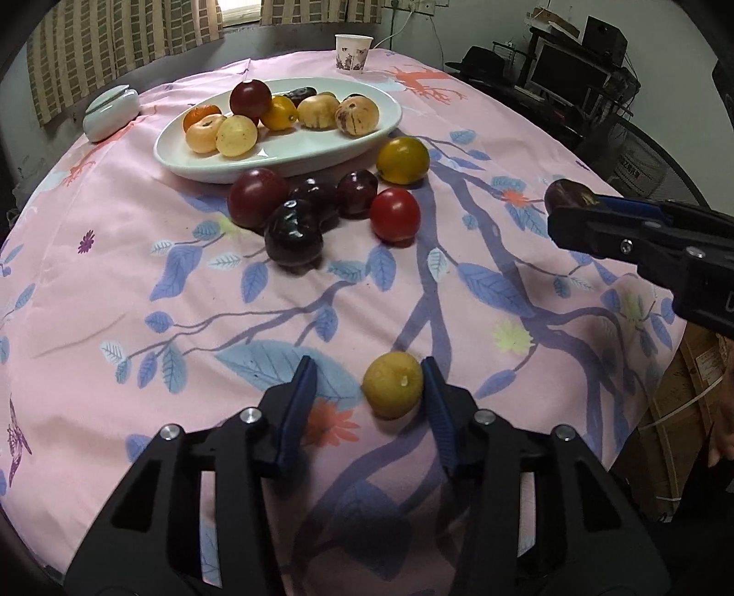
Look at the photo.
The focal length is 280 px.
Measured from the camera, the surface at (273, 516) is 2.7 in away.
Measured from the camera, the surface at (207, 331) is 5.1 in away.
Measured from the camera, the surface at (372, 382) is 4.3 in away.
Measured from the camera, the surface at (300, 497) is 2.9 in away.
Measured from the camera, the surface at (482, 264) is 6.8 in away.
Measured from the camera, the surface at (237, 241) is 6.4 in away.
